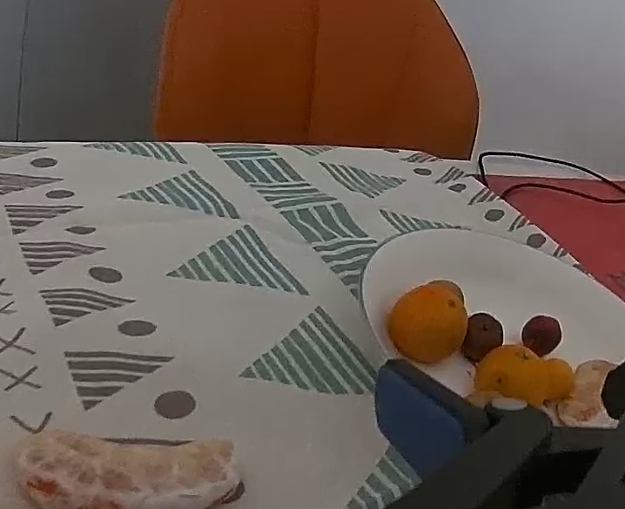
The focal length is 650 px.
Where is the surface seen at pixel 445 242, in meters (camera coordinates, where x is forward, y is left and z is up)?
(0.400, -0.083, 0.007)

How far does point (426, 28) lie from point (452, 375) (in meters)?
0.648

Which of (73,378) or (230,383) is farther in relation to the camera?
(230,383)

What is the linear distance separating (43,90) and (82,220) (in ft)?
4.442

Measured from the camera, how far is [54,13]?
1.449 metres

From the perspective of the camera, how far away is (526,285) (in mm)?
406

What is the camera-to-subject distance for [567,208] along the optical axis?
0.635m

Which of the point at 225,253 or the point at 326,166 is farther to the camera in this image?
the point at 326,166

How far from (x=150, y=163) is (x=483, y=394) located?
0.290m

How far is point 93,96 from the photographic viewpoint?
5.309 feet

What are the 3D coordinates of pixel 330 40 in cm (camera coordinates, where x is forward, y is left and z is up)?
(82.9, -3.0, 28.1)

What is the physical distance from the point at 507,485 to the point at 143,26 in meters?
1.696

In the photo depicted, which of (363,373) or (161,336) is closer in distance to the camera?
(161,336)

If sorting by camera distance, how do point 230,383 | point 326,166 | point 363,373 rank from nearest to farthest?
point 230,383 < point 363,373 < point 326,166

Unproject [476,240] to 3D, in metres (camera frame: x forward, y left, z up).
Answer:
(0.412, -0.107, 0.008)

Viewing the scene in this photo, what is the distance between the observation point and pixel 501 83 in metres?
1.159

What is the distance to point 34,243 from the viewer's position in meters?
0.336

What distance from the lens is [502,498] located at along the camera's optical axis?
0.268 ft

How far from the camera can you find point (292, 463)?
264mm

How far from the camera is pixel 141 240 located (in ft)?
1.219

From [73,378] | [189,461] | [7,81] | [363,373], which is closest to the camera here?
[189,461]

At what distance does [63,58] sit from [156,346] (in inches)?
57.24

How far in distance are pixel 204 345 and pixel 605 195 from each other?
580mm
